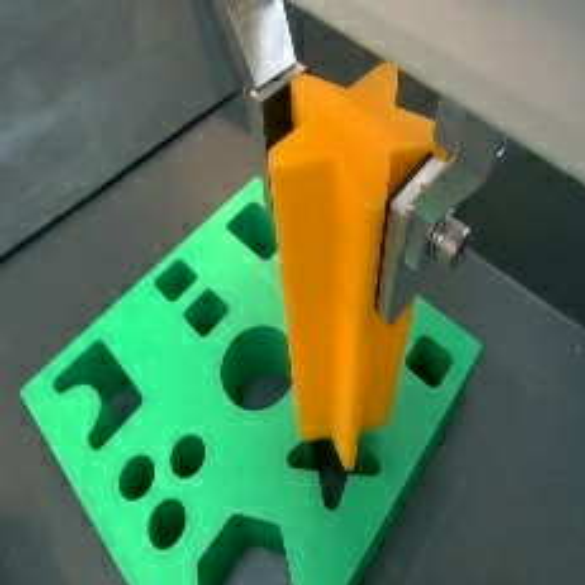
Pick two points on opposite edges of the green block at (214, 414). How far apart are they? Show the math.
True size ≈ 23.5 cm
Opposite edges: (92, 325), (380, 536)
Apparent size = √((380 - 92)² + (536 - 325)²) = 357 px
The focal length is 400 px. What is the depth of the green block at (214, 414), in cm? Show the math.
Distance = focal length · true size / apparent size = 400 · 23.5 / 357 = 26.3 cm
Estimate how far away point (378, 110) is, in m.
0.13
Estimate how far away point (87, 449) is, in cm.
25.1
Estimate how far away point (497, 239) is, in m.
0.36
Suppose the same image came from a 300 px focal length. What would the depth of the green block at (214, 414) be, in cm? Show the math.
Distance = focal length · true size / apparent size = 300 · 23.5 / 357 = 19.7 cm
